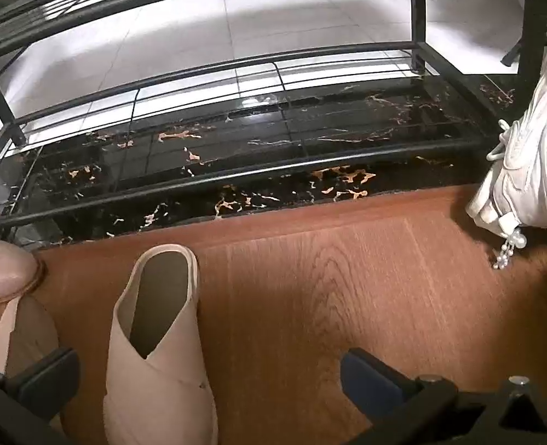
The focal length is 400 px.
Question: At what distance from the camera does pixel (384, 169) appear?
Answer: about 48.9 cm

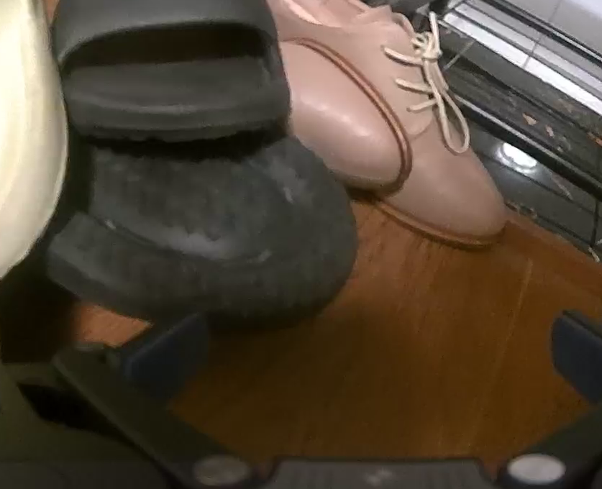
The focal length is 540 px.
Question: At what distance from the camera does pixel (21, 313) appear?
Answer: about 22.9 cm

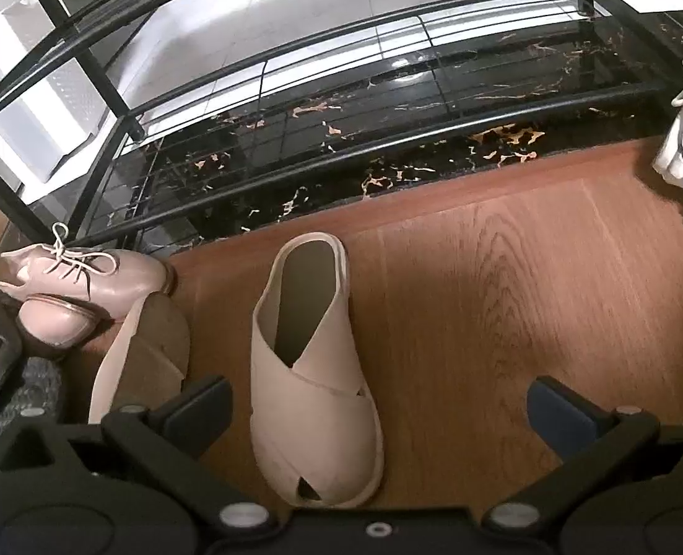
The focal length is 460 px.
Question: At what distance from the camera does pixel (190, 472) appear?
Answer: about 6.7 cm

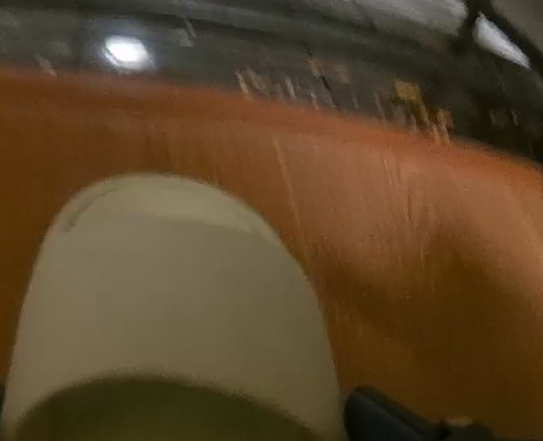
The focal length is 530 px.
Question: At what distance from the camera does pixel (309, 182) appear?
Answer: about 29.9 cm

